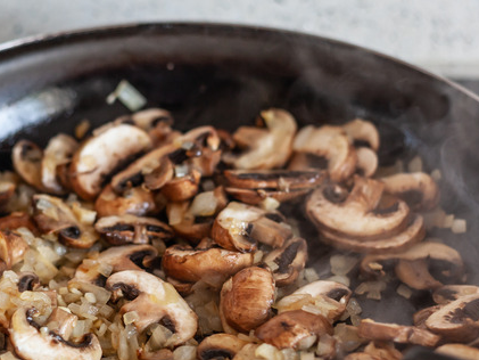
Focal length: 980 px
what length is the mushroom cap seen at (357, 211)
1.5 inches
Distance of the browned mushroom slice seen at (380, 244) from the lens?
13.7 inches
How far apart are the sliced mushroom seen at (418, 264) and the mushroom cap seen at (357, 211) in real space, point to point?
1.1 inches
